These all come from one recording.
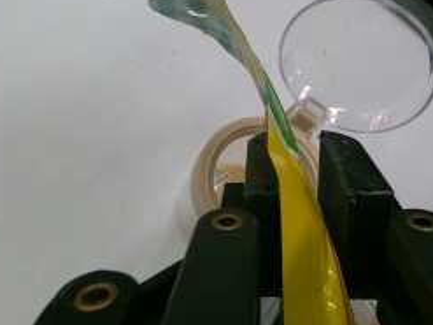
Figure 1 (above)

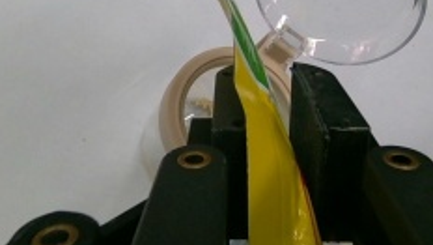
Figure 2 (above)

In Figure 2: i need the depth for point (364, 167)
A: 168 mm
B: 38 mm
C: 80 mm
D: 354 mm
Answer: C
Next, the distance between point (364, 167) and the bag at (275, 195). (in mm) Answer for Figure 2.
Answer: 19 mm
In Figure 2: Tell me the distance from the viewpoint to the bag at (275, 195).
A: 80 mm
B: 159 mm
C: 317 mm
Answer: A
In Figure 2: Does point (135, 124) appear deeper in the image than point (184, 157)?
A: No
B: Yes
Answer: B
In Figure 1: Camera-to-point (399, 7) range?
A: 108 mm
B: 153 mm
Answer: B
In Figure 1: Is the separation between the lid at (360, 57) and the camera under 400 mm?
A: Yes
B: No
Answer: A
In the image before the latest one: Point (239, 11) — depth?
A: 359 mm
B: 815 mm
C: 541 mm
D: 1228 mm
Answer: A
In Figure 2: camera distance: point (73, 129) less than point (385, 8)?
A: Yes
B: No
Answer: B
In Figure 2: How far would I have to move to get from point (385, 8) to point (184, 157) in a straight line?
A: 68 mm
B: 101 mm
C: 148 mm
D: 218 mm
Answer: C
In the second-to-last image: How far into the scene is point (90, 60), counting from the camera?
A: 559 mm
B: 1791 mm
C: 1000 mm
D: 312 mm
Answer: D
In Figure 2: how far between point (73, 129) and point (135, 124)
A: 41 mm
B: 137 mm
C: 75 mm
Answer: A
